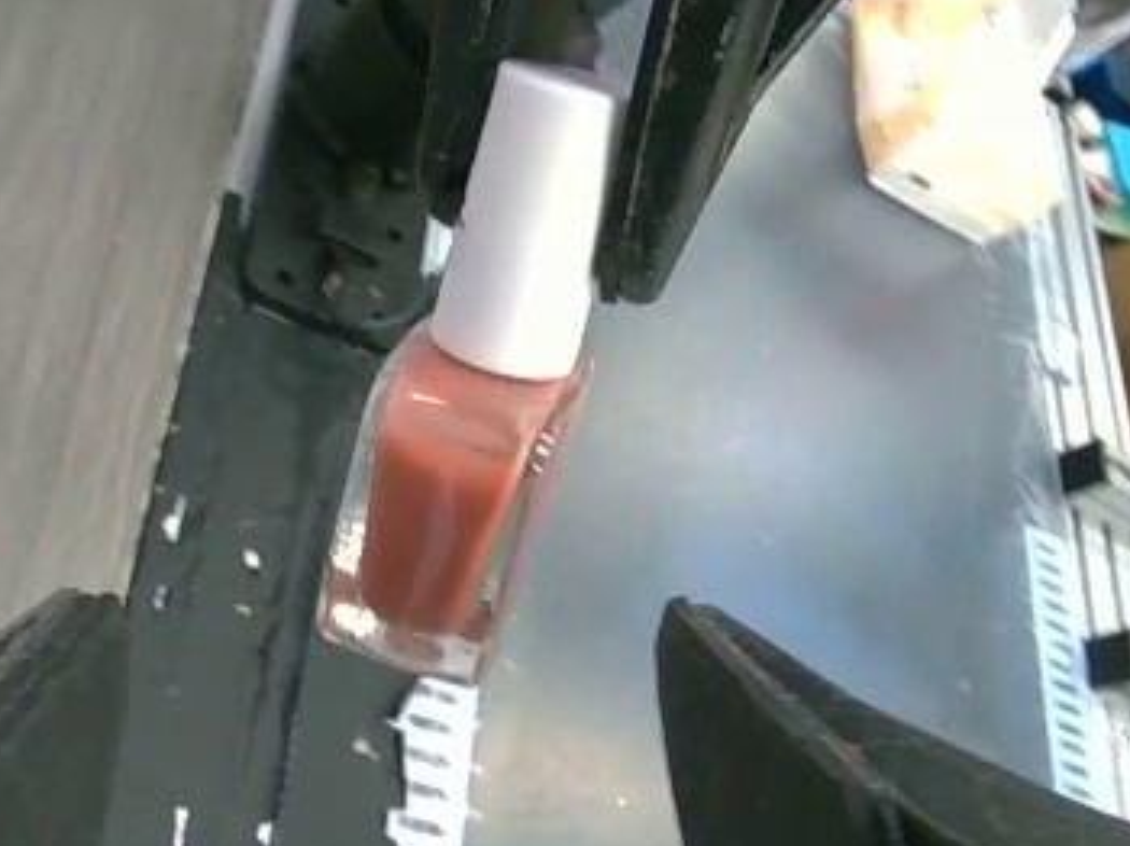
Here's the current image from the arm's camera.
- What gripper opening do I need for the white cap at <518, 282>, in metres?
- 0.013 metres
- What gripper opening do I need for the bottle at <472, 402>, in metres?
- 0.019 metres
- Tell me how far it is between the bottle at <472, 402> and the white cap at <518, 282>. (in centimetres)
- 1.3 centimetres
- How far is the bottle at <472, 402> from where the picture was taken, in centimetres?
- 12.7 centimetres
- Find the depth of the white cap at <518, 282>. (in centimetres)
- 12.5 centimetres
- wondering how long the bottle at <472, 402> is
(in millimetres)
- 63 millimetres
